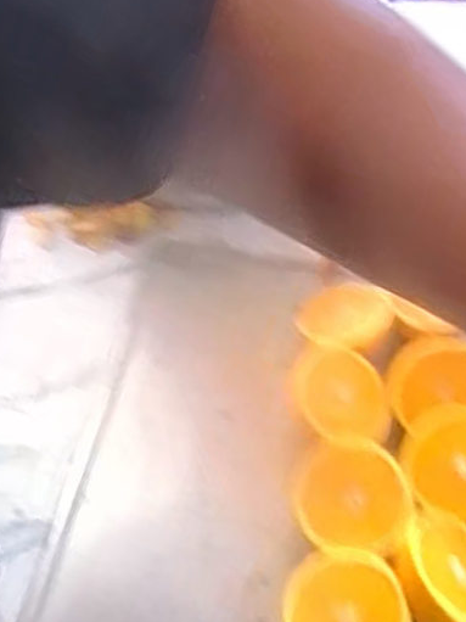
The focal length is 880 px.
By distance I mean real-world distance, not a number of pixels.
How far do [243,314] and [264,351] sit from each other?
0.141 ft

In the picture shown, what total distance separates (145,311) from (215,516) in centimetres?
19.2

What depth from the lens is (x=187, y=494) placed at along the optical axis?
600 millimetres

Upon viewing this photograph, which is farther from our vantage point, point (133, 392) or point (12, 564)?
point (133, 392)

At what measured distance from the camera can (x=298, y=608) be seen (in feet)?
1.757

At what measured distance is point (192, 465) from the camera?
2.020ft

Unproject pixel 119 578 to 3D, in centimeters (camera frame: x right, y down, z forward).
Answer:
(-7.0, 16.7, 57.1)

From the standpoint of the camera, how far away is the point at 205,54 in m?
0.263

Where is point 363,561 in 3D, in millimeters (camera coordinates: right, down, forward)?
(79, 150, 539)

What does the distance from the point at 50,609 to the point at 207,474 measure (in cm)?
12.7

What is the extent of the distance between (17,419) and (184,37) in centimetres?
43.8

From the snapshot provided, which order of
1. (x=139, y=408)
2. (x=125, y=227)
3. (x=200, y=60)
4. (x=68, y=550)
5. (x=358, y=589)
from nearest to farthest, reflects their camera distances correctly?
(x=200, y=60), (x=358, y=589), (x=68, y=550), (x=139, y=408), (x=125, y=227)

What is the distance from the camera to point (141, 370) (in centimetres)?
67.2

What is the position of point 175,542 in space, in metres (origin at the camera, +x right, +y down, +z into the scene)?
(-0.036, 0.148, 0.581)

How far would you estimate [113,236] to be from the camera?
756 millimetres

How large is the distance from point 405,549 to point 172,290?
292 millimetres

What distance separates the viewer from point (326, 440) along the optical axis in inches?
23.69

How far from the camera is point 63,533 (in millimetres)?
592

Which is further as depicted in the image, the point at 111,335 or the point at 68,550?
the point at 111,335

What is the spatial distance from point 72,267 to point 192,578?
0.291 m

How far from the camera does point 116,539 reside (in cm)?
58.5

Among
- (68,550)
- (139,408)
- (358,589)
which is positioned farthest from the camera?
(139,408)

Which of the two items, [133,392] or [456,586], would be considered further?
[133,392]
